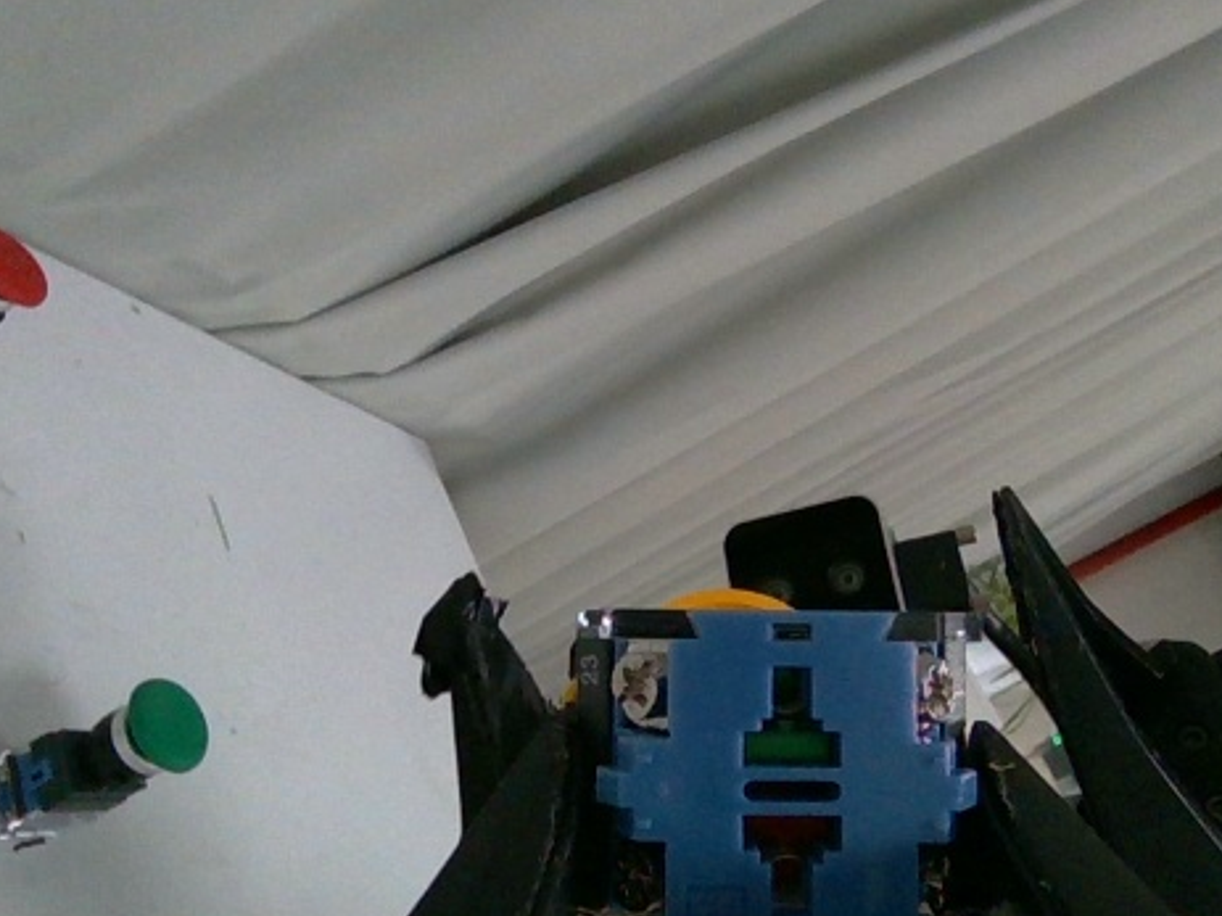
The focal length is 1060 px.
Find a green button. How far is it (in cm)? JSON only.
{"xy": [164, 716], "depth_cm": 39.4}
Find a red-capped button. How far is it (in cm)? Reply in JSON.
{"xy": [1, 262], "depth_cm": 43.9}
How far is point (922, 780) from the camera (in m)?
0.09
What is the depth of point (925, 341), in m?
1.08
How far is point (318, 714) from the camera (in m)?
0.63
